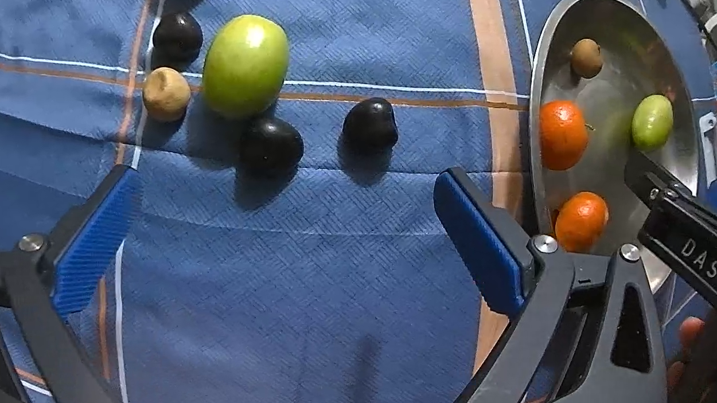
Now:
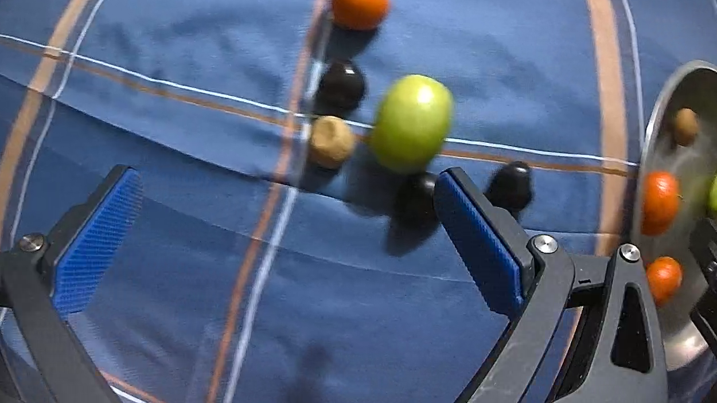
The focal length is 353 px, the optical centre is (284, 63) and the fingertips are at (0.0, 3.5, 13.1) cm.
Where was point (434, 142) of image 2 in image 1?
[270, 83]
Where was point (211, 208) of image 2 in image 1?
[65, 176]
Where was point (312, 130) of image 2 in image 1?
[146, 84]
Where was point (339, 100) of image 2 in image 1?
[173, 51]
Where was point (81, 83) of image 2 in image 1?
out of view
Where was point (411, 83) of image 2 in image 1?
[240, 24]
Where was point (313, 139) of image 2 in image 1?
[146, 92]
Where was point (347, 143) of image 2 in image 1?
[180, 92]
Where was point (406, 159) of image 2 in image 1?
[240, 103]
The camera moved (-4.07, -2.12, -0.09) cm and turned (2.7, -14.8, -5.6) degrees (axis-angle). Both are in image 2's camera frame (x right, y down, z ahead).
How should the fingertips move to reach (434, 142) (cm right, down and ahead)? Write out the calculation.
Same point in image 1: (270, 83)
Lens distortion: too large to triangulate
Estimated depth ≈ 15.3 cm
Right of the camera ≈ 7.1 cm
Down from the camera ≈ 3.7 cm
Offset = (right, down, depth) - fingertips = (7.1, 3.7, 15.3) - (0.0, 3.5, 13.1) = (7.1, 0.2, 2.2) cm
Between the fingers? no
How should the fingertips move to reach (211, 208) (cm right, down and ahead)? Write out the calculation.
Same point in image 1: (65, 176)
Lens distortion: too large to triangulate
Estimated depth ≈ 18.6 cm
Right of the camera ≈ -4.1 cm
Down from the camera ≈ 8.2 cm
Offset = (right, down, depth) - fingertips = (-4.1, 8.2, 18.6) - (0.0, 3.5, 13.1) = (-4.1, 4.7, 5.5) cm
Between the fingers? no
